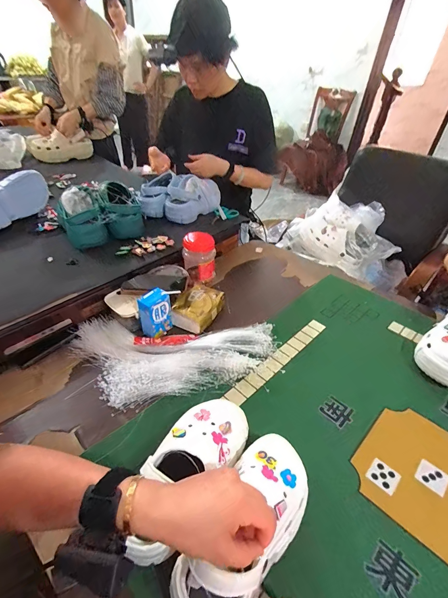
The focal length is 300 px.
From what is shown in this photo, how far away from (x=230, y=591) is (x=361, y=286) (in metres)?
0.837

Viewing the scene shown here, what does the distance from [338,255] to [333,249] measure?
0.094 ft

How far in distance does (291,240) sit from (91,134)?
1132mm

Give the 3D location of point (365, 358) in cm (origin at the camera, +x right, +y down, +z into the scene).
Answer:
(32.9, 14.0, 69.4)

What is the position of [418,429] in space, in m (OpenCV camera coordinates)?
(0.364, 0.244, 0.553)

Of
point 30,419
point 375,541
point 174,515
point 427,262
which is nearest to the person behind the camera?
point 174,515

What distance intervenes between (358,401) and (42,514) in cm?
55.4

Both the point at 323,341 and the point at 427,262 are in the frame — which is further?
the point at 427,262

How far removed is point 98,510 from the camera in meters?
0.268

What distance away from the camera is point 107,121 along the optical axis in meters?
1.558

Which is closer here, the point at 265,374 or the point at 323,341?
the point at 265,374

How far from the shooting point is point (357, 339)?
29.18 inches

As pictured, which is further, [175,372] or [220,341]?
[220,341]

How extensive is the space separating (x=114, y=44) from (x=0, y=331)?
146.1 cm

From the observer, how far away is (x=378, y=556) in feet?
1.310

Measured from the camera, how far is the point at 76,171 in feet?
4.806

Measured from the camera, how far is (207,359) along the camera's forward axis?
2.074ft

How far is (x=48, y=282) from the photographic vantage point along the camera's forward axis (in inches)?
27.94

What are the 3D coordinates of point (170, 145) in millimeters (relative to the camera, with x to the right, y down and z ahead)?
(-203, -575, 1156)

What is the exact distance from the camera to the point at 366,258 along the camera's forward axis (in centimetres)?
111.5

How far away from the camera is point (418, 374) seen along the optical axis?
2.158 feet

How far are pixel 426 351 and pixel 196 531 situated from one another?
0.608 m

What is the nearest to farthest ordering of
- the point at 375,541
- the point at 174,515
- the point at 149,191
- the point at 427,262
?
the point at 174,515 < the point at 375,541 < the point at 149,191 < the point at 427,262
